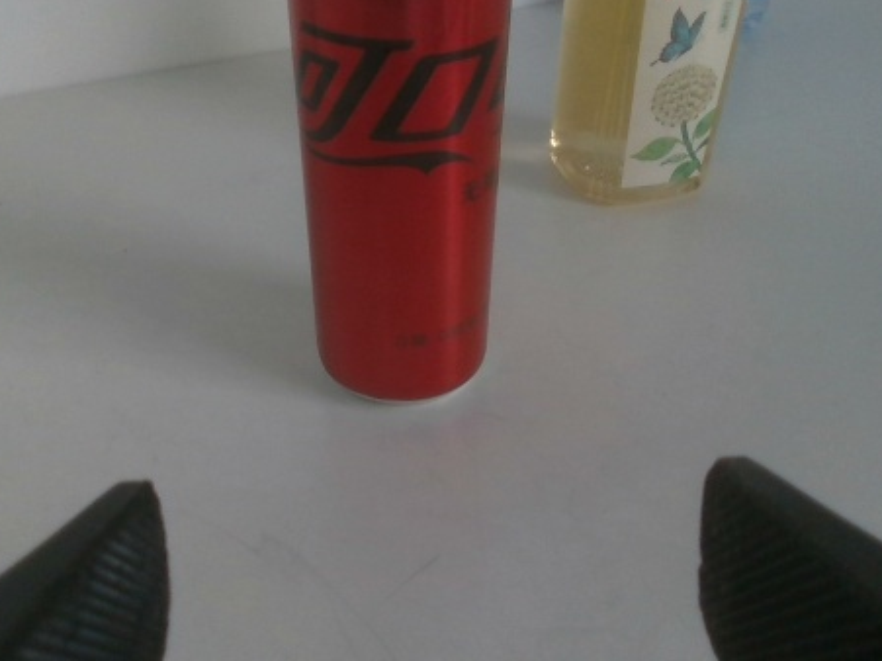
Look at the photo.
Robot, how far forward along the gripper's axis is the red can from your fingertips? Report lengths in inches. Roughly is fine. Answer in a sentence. The fingertips would draw even with the red can after a forward move of 5 inches.
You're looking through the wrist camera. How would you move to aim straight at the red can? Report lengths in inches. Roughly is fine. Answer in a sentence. The planar move that aligns the end effector with the red can is 0 inches left and 1 inch up.
